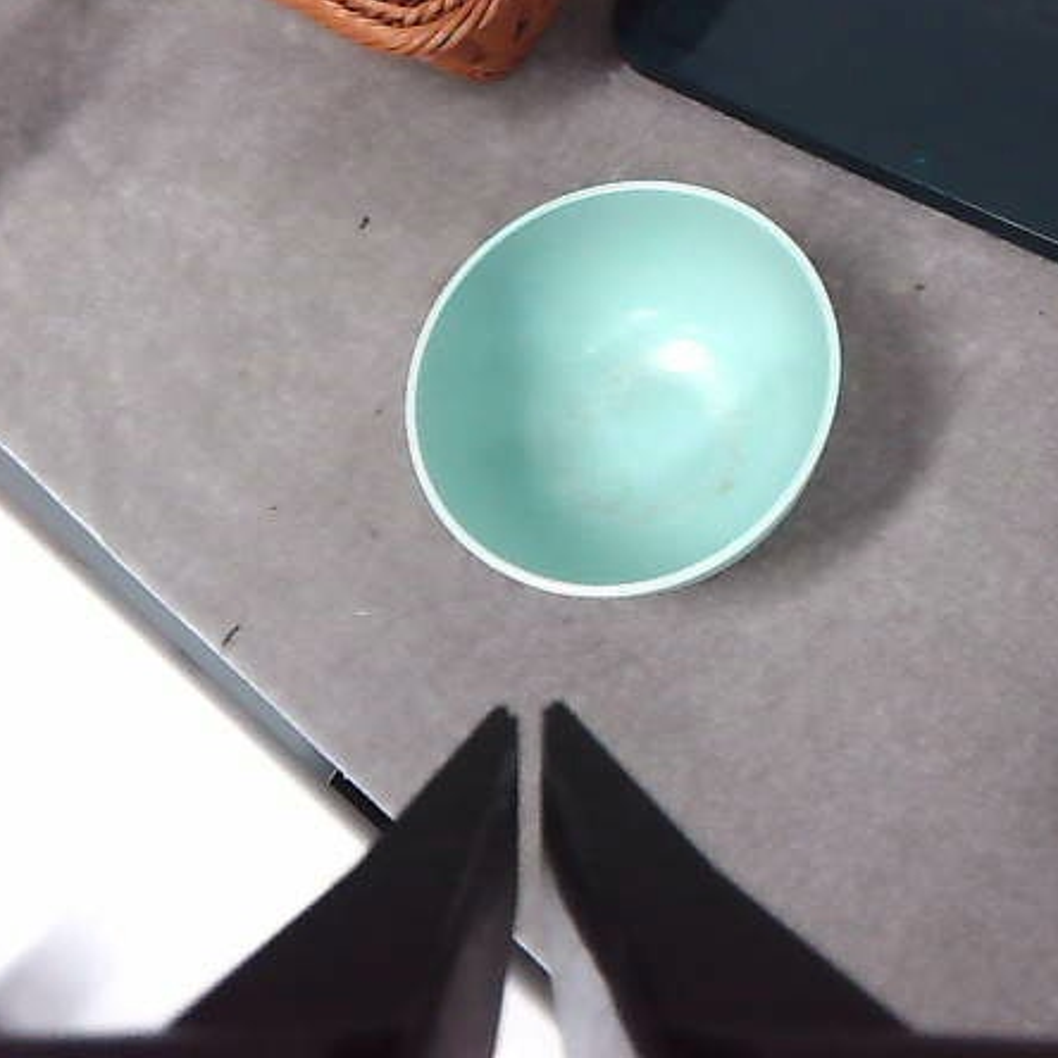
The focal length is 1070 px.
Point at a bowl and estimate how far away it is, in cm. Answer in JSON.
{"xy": [625, 382], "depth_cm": 34.5}
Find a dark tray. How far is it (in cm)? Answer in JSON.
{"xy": [982, 58], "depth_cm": 34.0}
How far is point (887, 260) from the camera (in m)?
0.33
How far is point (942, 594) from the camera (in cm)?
30.0
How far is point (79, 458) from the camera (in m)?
0.41
